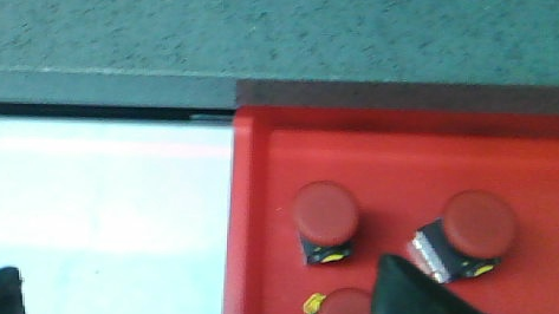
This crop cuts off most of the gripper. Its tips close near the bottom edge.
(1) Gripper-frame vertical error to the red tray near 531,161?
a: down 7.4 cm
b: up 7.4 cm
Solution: a: down 7.4 cm
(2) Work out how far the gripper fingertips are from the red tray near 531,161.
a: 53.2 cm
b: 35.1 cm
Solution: b: 35.1 cm
